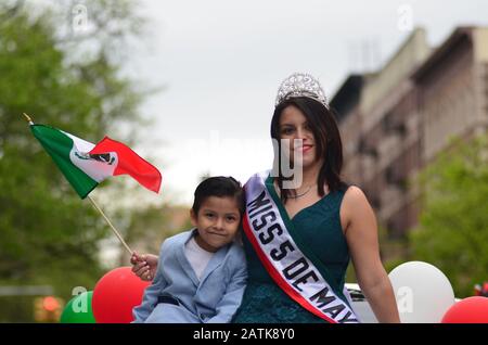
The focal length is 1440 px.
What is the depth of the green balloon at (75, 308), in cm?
887.5
